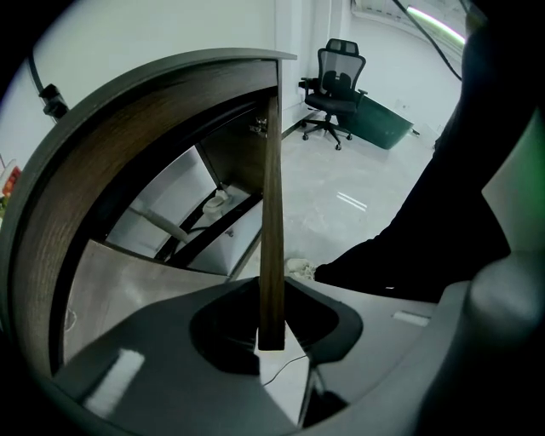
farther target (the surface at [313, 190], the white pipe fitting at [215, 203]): The surface at [313, 190].
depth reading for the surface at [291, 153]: 106 cm.
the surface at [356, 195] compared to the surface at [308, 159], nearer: The surface at [356, 195].
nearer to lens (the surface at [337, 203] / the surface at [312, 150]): The surface at [337, 203].
